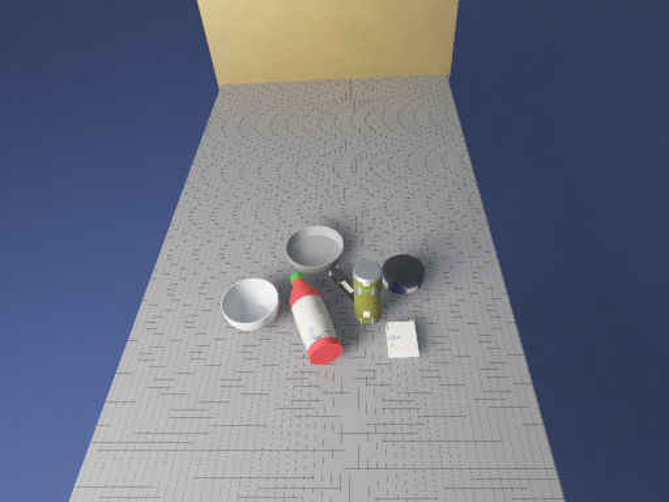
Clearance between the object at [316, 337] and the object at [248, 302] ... 0.8 inches
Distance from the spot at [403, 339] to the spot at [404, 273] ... 5.7 inches
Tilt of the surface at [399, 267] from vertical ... 90 degrees
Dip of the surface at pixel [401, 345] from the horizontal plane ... 2 degrees
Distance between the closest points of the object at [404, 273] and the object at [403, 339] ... 2.9 inches
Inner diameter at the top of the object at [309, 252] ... 4.9 inches
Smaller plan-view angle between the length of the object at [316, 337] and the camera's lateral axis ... 71 degrees
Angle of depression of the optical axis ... 46 degrees
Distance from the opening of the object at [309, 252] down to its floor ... 0.9 inches
